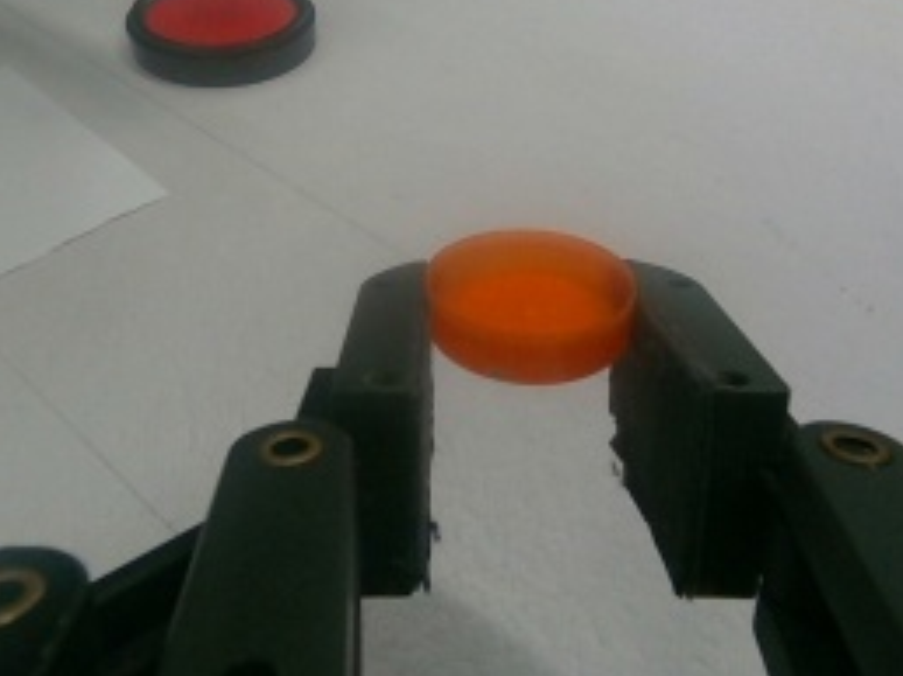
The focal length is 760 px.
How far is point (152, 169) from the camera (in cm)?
23.4
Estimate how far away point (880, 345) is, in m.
0.199
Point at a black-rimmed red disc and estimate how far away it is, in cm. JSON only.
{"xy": [218, 22], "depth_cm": 27.8}
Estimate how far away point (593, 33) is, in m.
0.313
